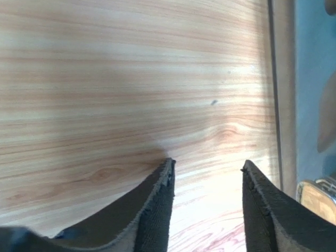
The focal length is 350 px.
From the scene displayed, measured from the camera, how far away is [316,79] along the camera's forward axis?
18.4 centimetres

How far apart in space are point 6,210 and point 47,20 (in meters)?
0.060

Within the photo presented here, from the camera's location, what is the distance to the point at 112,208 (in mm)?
94

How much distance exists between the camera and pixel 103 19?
4.12 inches

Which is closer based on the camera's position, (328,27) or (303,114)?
(328,27)

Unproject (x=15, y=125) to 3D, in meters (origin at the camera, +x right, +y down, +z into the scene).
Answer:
(-0.043, 0.000, 0.103)

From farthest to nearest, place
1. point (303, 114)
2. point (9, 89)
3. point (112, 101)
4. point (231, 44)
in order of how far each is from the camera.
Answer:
point (303, 114) > point (231, 44) > point (112, 101) > point (9, 89)

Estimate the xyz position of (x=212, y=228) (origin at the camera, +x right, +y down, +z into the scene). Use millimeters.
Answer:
(26, 60, 202)

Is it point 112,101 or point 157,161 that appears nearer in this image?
point 112,101

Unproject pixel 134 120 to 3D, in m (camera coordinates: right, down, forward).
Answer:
(-0.012, -0.002, 0.129)

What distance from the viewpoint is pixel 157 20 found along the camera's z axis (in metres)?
0.116

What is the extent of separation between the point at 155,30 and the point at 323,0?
9.6 centimetres

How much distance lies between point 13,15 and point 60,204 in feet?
0.214

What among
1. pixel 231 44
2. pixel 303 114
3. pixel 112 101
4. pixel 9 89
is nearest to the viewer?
pixel 9 89

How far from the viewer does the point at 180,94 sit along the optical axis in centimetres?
13.7

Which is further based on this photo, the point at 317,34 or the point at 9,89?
the point at 317,34

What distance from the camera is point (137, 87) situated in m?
0.123

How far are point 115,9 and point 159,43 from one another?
0.067 ft

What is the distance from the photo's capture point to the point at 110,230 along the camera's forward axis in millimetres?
79

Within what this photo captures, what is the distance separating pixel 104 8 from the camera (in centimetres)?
10.3

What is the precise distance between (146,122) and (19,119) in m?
0.045

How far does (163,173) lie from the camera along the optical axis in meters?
0.126
